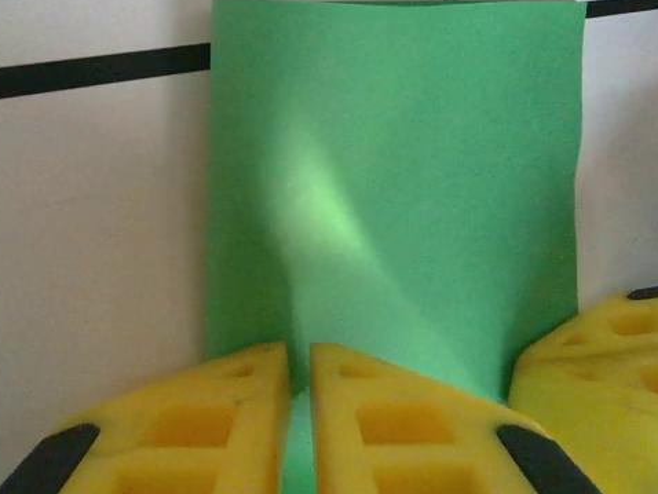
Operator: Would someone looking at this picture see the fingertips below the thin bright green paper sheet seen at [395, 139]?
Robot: Yes.
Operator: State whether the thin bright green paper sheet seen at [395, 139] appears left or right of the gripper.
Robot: right
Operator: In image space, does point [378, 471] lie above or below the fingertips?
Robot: Point [378, 471] appears below the fingertips in the image.
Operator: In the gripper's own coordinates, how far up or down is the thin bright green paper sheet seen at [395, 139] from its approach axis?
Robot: The up/down move of the end effector in its own frame that lines it up with the thin bright green paper sheet seen at [395, 139] is 33 mm up.
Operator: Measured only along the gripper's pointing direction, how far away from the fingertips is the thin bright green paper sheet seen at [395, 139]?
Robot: The thin bright green paper sheet seen at [395, 139] is 22 mm ahead.
